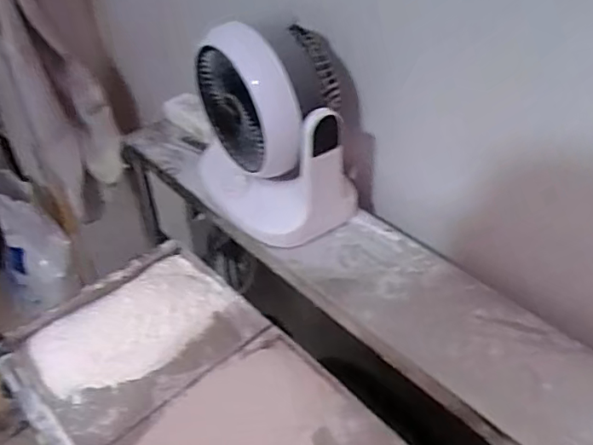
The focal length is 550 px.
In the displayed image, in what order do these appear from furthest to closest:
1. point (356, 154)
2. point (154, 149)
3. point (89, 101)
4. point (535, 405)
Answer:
point (89, 101) → point (154, 149) → point (356, 154) → point (535, 405)

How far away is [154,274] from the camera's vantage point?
86.4 centimetres

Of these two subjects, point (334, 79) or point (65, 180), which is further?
point (65, 180)

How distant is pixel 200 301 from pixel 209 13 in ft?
1.28

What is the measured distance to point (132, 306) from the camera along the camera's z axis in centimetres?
77.8

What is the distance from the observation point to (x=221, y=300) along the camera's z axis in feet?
2.62

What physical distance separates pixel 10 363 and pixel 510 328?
89.4cm

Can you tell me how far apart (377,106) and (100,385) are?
19.86 inches

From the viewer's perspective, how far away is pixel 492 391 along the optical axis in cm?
63.0

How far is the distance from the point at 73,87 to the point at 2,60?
14.3 cm

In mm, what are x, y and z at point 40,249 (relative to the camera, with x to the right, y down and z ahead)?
(-712, 74, 1528)

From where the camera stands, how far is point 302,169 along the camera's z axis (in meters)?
0.76

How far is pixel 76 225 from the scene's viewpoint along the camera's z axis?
143.1 centimetres

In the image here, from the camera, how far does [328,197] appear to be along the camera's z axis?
0.79 m

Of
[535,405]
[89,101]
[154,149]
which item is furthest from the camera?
[89,101]

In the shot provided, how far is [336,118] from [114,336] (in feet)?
1.37

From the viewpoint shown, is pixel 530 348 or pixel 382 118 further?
pixel 382 118

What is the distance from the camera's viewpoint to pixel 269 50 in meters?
0.66

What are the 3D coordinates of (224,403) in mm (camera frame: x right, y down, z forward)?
(-87, 218, 667)

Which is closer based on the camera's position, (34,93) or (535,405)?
(535,405)

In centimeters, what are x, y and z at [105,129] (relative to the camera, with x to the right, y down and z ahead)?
(-42.5, -20.7, 121.7)

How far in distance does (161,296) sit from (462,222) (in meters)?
0.44

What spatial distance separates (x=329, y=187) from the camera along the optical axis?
0.77 metres
